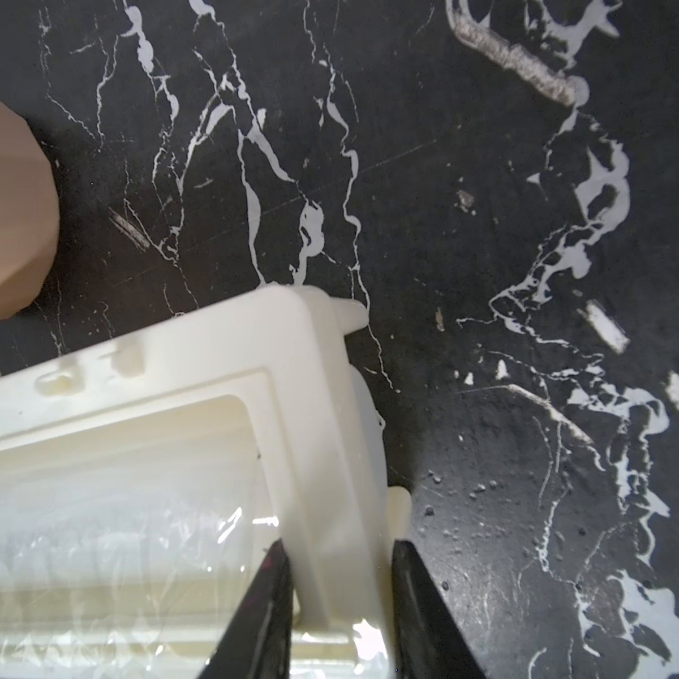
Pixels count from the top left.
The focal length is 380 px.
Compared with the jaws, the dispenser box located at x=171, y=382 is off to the left.
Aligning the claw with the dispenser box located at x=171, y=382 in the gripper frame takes 3.9 cm to the left and 4.3 cm up.
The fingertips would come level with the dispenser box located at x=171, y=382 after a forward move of 1.0 cm.
